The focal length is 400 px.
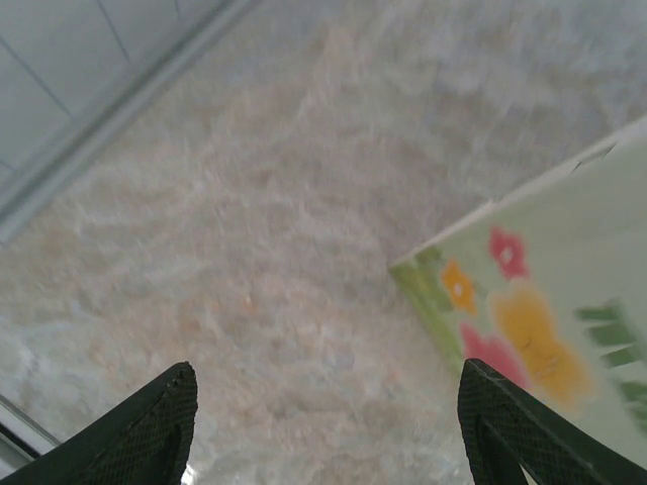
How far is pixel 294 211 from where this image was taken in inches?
12.00

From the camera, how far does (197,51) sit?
12.72 inches

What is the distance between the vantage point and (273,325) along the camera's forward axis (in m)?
0.29

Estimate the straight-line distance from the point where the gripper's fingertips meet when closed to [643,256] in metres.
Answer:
0.09

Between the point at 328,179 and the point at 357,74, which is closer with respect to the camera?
the point at 328,179

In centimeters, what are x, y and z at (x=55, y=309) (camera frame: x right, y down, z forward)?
(-18.3, 4.5, 26.9)

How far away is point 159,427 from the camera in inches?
2.96

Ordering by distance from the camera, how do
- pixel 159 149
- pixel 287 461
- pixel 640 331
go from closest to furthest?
pixel 640 331, pixel 287 461, pixel 159 149

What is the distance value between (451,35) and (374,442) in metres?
0.35

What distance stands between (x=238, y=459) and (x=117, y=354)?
108mm

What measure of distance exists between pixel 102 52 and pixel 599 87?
0.44 meters

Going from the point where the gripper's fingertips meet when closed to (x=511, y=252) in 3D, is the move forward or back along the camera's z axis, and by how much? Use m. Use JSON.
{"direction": "forward", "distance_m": 0.057}

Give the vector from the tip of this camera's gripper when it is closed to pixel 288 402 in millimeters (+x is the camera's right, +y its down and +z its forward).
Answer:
(-25, 78, 181)

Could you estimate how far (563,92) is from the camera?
1.183ft

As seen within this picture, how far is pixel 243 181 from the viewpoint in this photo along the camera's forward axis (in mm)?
305

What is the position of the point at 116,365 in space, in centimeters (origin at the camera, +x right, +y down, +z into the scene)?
(-14.0, 8.2, 26.7)

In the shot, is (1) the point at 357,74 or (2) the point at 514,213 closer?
(2) the point at 514,213

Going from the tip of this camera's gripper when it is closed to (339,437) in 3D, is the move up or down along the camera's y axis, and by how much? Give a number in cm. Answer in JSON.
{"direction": "down", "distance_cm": 10.2}

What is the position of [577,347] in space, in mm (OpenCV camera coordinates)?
(89, 36, 137)

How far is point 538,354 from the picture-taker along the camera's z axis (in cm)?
16.2

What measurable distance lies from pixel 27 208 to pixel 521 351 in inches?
12.95

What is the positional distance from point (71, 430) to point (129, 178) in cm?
17.6

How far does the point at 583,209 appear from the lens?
0.367ft

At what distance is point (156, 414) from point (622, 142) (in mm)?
121

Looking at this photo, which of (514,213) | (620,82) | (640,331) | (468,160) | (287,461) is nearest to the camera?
(640,331)

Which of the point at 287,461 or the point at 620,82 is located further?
the point at 620,82

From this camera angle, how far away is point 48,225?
280 mm
